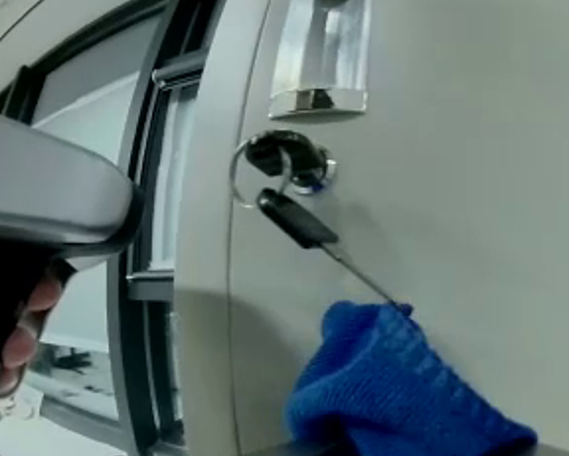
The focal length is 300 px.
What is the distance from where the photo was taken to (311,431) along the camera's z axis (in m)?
0.085

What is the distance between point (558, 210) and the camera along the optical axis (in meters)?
0.084

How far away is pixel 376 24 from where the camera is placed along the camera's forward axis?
131 mm

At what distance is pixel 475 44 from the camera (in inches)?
4.34

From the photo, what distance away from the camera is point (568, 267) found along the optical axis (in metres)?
0.079

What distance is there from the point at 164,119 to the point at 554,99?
4.739ft

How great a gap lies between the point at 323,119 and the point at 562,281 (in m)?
0.120

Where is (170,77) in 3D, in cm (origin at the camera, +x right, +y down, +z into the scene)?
(-50.0, -62.3, 129.3)

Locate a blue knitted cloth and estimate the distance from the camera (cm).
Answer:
(400, 393), 6.7 cm

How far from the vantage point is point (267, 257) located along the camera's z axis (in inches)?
4.99

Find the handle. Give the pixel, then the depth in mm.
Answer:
(319, 38), 139 mm

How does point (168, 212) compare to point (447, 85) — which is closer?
point (447, 85)

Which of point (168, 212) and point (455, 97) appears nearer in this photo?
point (455, 97)

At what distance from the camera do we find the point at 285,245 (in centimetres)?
12.5

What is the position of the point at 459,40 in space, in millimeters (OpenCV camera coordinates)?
(70, -90, 113)

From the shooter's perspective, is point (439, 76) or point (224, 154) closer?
point (439, 76)

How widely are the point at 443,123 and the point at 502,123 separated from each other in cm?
2.5

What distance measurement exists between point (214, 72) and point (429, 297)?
15.3cm

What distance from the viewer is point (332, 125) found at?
127mm
